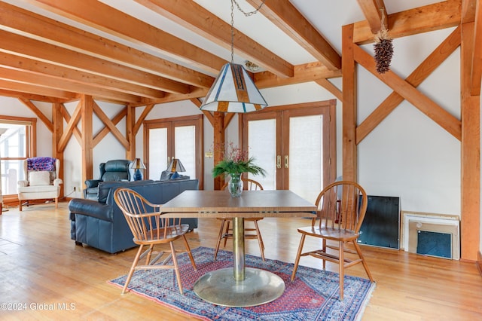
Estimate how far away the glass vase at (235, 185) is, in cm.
267.8
